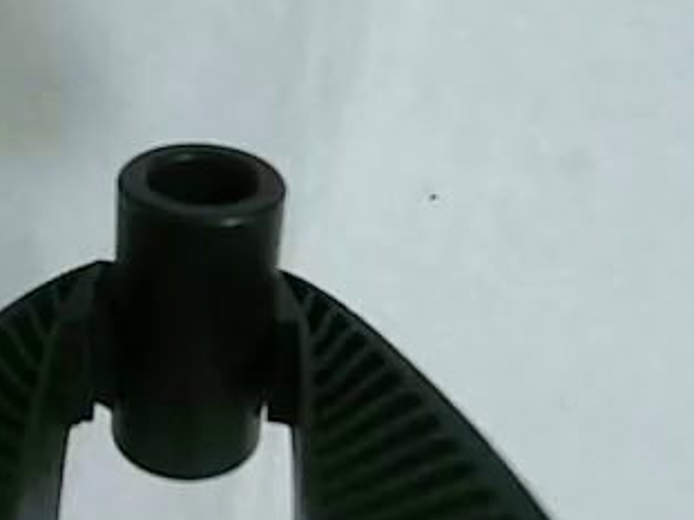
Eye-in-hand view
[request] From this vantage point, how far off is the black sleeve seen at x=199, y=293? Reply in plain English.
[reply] Seen from the camera, the black sleeve seen at x=199, y=293 lies at a depth of 118 millimetres.
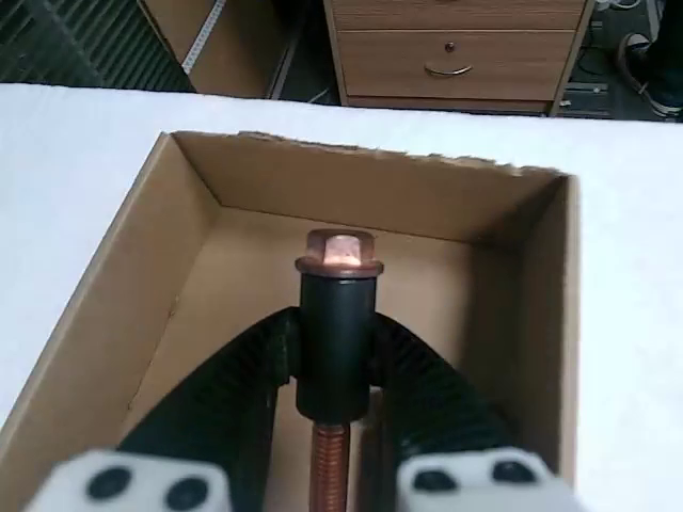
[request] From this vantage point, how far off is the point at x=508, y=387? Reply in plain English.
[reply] Seen from the camera, the point at x=508, y=387 lies at a depth of 199 millimetres.
